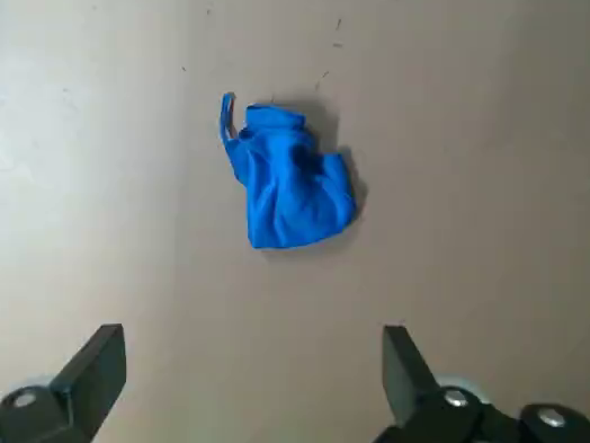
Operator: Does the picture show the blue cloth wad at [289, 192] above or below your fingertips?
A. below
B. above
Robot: B. above
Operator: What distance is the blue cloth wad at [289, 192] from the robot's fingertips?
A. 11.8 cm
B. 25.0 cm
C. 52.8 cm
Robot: B. 25.0 cm
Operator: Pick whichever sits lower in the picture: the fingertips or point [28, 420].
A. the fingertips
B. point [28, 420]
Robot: B. point [28, 420]
